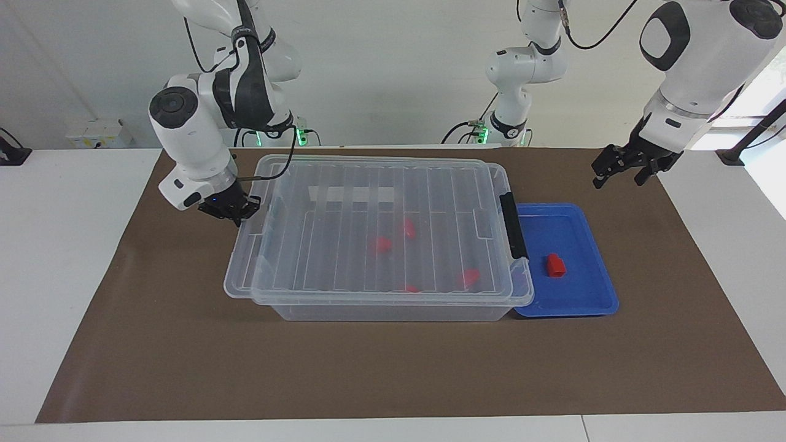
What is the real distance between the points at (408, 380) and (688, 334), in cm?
68.3
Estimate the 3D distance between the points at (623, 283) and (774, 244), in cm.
50.0
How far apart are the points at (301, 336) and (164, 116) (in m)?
0.550
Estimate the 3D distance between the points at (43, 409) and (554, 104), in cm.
214.0
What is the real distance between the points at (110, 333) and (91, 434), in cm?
21.1
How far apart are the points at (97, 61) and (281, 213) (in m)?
1.413
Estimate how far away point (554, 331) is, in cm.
89.6
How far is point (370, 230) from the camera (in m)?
0.846
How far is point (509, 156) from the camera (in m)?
1.231
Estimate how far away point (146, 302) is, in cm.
92.1
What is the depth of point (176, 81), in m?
0.606
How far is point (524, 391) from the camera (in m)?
0.820
